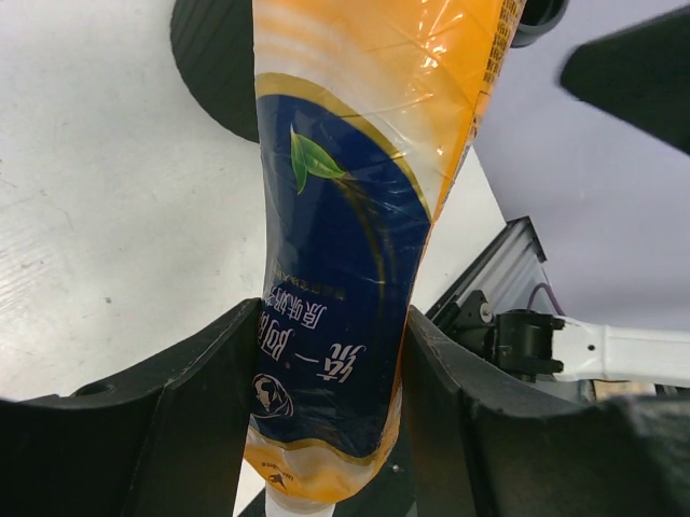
Where would the dark blue label be in the camera's coordinate system (x forward, y left, z up)? Give x, y, z in mm.

[105, -1, 11]

Roughly where is the bottle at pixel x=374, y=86 relative to the camera, in mm? Use x forward, y left, z up for the axes and give x, y, z.

[94, -7, 39]

